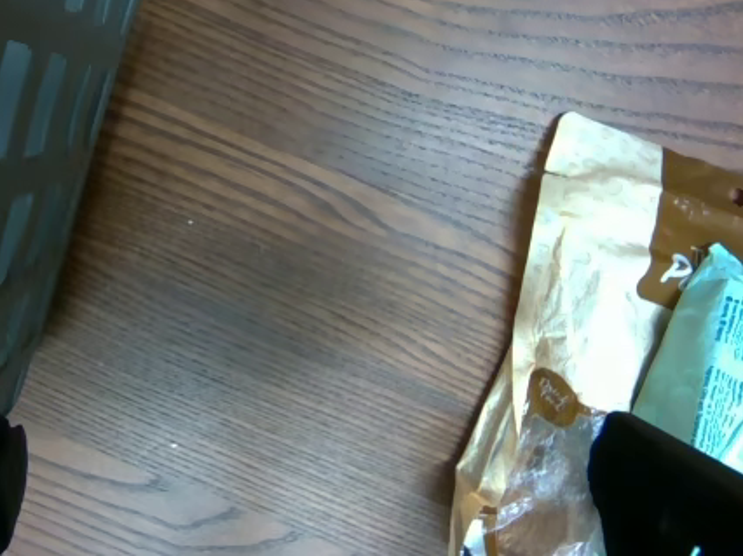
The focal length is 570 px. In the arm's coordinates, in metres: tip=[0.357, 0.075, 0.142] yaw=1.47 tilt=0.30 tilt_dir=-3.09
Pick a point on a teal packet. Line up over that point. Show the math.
Teal packet: at (742, 382)
Where the gripper would land: (301, 265)
Offset right in the picture ≈ 0.153 m
Offset up in the picture ≈ -0.029 m
Picture right, in the arm's axes = (cos(yaw), sin(yaw)) = (cos(1.47), sin(1.47)) = (0.101, 0.995)
Picture up, in the arm's axes = (-sin(yaw), cos(yaw)) = (-0.995, 0.101)
Move = offset right * picture right + offset up * picture up = 0.153 * (0.101, 0.995) + (-0.029) * (-0.995, 0.101) = (0.044, 0.149) m
Target = tip + move = (0.357, 0.075) + (0.044, 0.149) = (0.401, 0.224) m
Distance to move = sqrt(0.044^2 + 0.149^2) = 0.155 m
Lined up before moving (within 0.02 m)? 0.155 >= 0.02, so no
